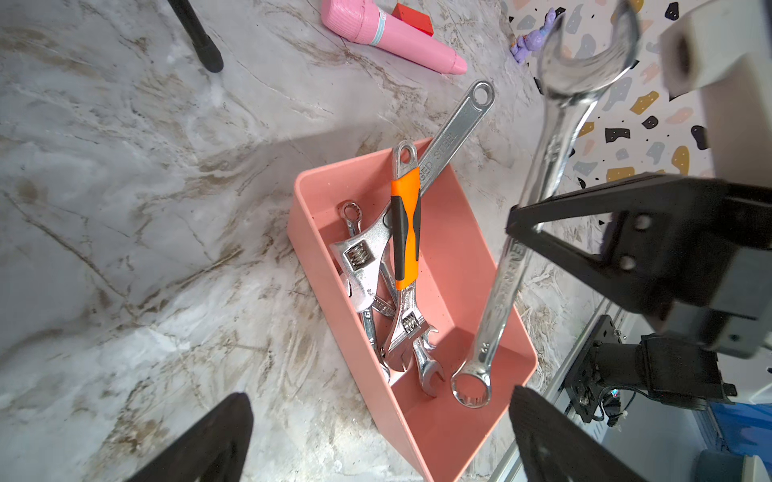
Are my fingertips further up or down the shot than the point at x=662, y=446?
Up.
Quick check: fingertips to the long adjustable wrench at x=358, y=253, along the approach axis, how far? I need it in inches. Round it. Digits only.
6
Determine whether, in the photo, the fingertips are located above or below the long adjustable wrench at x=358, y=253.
Below.
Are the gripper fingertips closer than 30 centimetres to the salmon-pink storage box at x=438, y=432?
Yes.
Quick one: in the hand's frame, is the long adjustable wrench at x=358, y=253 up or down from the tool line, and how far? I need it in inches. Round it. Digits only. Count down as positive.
1
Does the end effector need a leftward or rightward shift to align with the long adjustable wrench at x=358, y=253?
left
